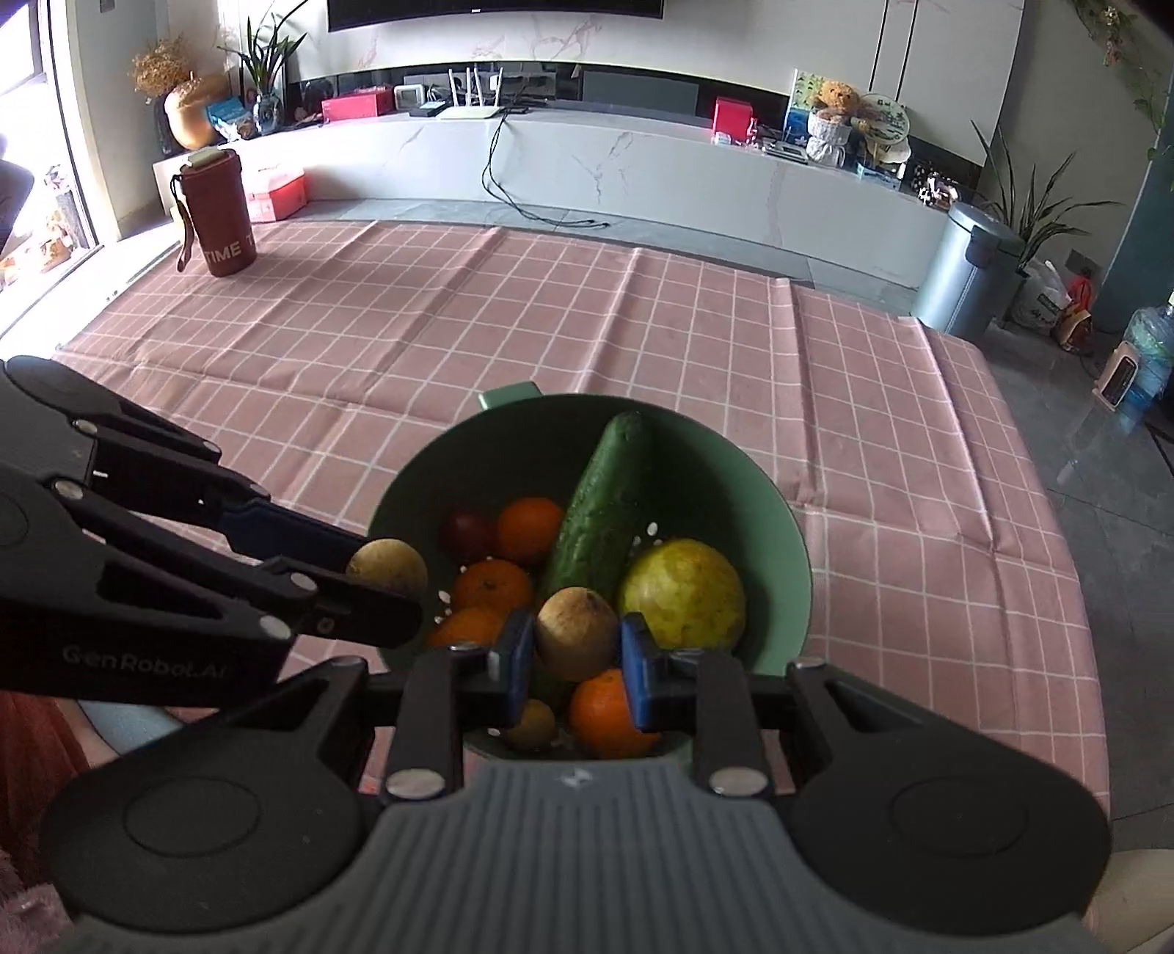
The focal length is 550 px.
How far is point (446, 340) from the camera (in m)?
0.454
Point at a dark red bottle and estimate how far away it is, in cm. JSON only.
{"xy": [213, 213], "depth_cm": 48.4}
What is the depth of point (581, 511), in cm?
26.5
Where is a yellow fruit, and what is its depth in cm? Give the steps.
Pixel: (687, 591)
Edges: (619, 594), (744, 594)
Size in pixels = 744 - 619 = 125 px
Real size ≈ 5.9 cm
Depth = focal length × real size / size in pixels = 550 × 5.9 / 125 = 26.0 cm
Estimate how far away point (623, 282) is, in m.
0.528
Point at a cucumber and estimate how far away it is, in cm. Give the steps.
Pixel: (605, 518)
Edges: (572, 498), (642, 529)
Size in pixels = √((642 - 572)² + (529 - 498)²) = 77 px
Real size ≈ 3.8 cm
Depth = focal length × real size / size in pixels = 550 × 3.8 / 77 = 27.1 cm
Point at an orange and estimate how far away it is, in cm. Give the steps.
Pixel: (527, 525)
Edges: (516, 562), (537, 497)
Size in pixels = √((537 - 516)² + (562 - 497)²) = 68 px
Real size ≈ 3.6 cm
Depth = focal length × real size / size in pixels = 550 × 3.6 / 68 = 29.1 cm
